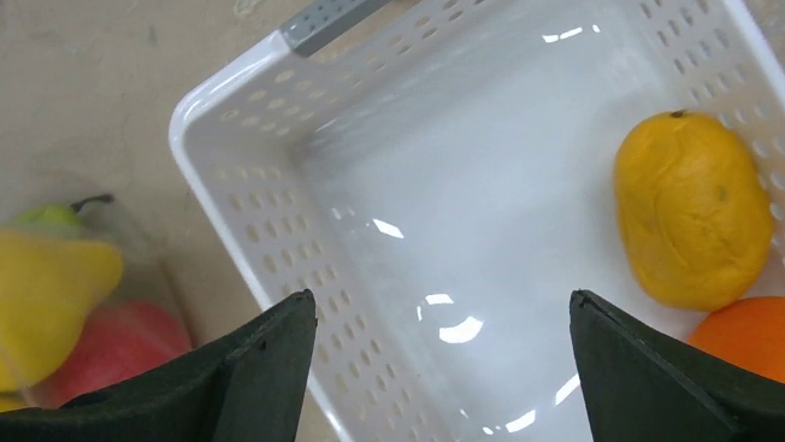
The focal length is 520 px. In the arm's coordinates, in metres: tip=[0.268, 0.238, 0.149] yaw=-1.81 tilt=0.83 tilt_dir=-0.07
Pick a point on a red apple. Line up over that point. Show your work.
Red apple: at (133, 339)
Where the gripper would land: (489, 273)
Error right in the picture ≈ -0.167 m
Error up in the picture ≈ -0.028 m
Picture right, in the arm's axes = (cos(yaw), sin(yaw)) = (cos(-1.81), sin(-1.81)) = (-0.237, -0.972)
Picture up, in the arm's axes = (-sin(yaw), cos(yaw)) = (0.972, -0.237)
Move = error right · picture right + error up · picture up = -0.167 · (-0.237, -0.972) + (-0.028) · (0.972, -0.237) = (0.012, 0.169) m
New position = tip + move = (0.268, 0.238) + (0.012, 0.169) = (0.280, 0.407) m
Length of the move = √(0.012² + 0.169²) = 0.169 m
Lined up to begin with (within 0.02 m)? 0.169 ≥ 0.02, so no
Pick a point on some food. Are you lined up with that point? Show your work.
Food: at (692, 202)
Where the gripper would land: (489, 273)
Error right in the picture ≈ 0.085 m
Error up in the picture ≈ 0.035 m
Picture right, in the arm's axes = (cos(yaw), sin(yaw)) = (cos(-1.81), sin(-1.81)) = (-0.237, -0.972)
Picture up, in the arm's axes = (-sin(yaw), cos(yaw)) = (0.972, -0.237)
Move = error right · picture right + error up · picture up = 0.085 · (-0.237, -0.972) + 0.035 · (0.972, -0.237) = (0.014, -0.091) m
New position = tip + move = (0.268, 0.238) + (0.014, -0.091) = (0.282, 0.147) m
Length of the move = √(0.014² + (-0.091)²) = 0.092 m
Lined up (within 0.02 m)? 0.092 ≥ 0.02, so no
